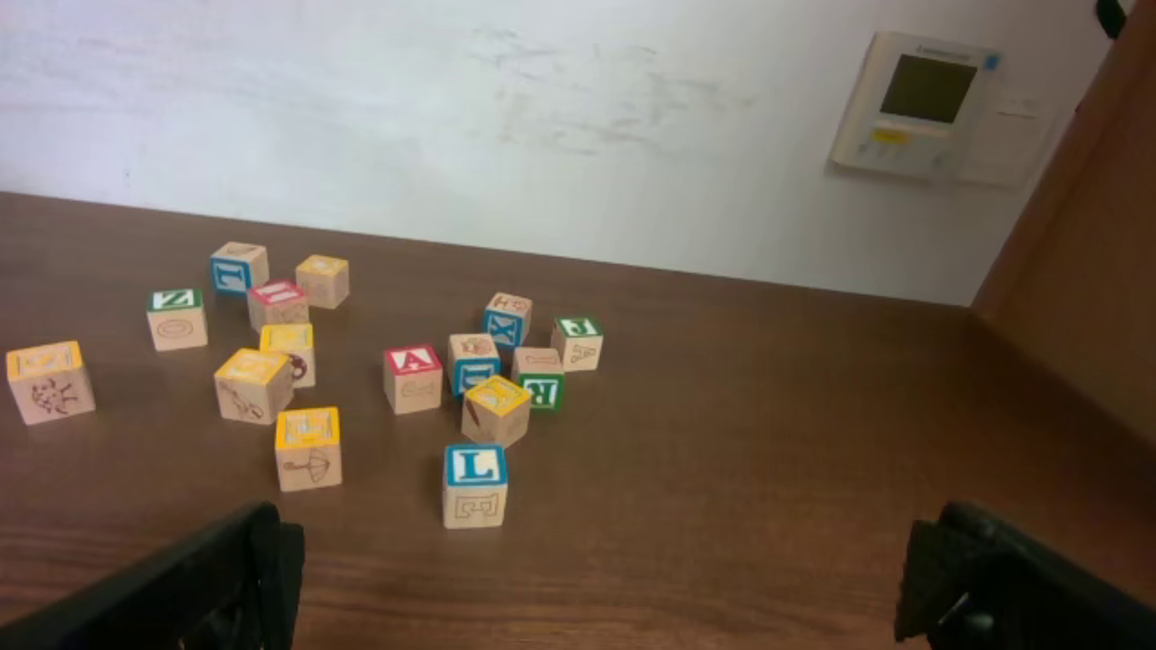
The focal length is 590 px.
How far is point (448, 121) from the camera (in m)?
0.57
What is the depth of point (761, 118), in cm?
59.4
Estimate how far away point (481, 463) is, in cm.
30.3
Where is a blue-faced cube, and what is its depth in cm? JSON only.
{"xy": [239, 262], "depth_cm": 45.8}
